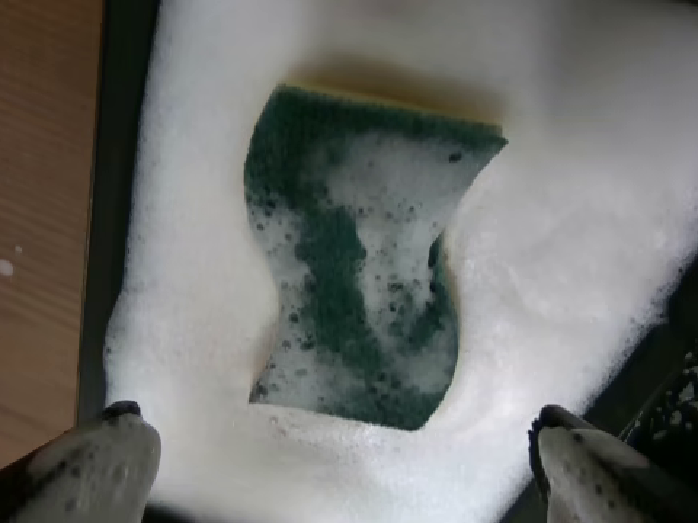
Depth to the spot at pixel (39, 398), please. Depth: 23.9 centimetres.
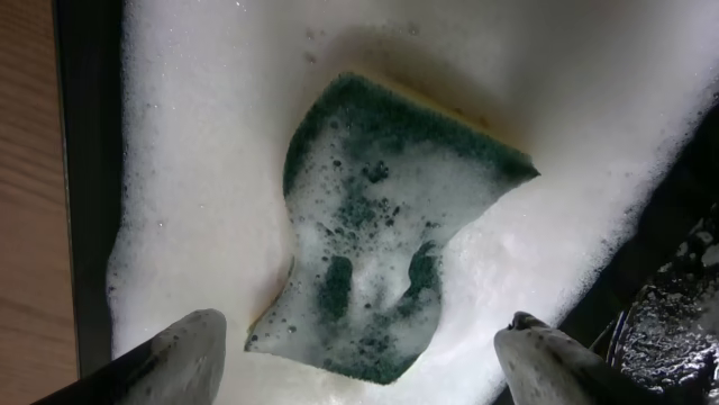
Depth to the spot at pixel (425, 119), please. Depth: 10.6 centimetres.
